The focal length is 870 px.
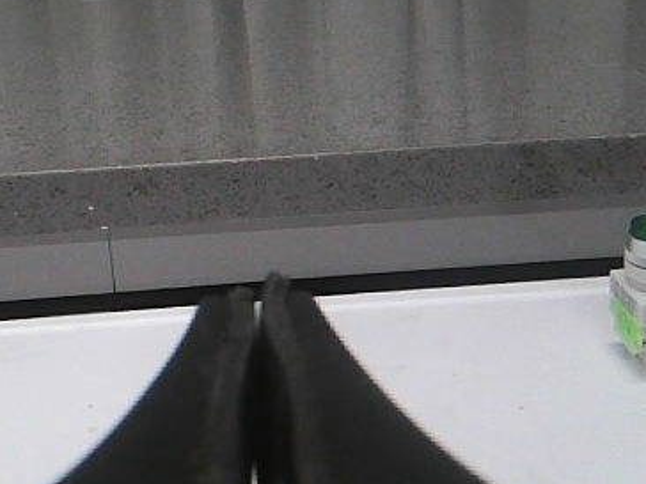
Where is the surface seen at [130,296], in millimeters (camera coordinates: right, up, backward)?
(-122, -35, -551)

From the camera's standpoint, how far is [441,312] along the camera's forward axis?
21.25 inches

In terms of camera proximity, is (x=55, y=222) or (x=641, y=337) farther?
(x=55, y=222)

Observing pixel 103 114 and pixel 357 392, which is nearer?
pixel 357 392

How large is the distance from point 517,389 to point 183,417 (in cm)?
40.0

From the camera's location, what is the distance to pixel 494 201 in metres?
0.540

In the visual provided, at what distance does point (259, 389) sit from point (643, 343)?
39.1cm

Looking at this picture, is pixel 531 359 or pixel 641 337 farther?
pixel 531 359

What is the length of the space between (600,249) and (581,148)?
7.9 cm

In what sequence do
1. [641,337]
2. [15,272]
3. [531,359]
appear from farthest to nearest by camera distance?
[15,272] > [531,359] > [641,337]

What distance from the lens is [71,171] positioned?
0.497m

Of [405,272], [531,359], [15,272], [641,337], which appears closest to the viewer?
[641,337]

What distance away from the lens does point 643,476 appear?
0.410 metres

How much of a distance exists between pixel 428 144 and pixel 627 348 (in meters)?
0.155

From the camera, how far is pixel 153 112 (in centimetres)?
60.4

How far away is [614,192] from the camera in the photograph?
1.791ft

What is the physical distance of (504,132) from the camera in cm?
54.4

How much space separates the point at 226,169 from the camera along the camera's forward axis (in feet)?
1.667

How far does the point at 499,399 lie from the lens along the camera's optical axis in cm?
46.0

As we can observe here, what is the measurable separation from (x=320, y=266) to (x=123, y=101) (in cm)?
20.6

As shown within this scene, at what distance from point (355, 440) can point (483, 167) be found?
459 millimetres

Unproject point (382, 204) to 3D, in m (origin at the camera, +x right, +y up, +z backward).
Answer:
(0.036, 0.023, -0.532)

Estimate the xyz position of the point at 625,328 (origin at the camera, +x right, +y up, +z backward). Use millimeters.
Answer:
(156, -44, -476)
